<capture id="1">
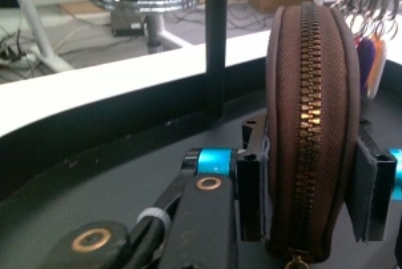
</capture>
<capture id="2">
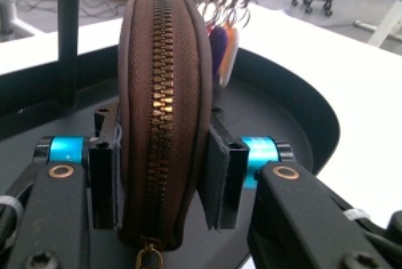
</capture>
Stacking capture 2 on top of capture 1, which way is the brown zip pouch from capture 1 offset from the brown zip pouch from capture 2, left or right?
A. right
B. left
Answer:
A. right
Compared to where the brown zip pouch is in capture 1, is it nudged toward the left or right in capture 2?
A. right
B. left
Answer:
B. left
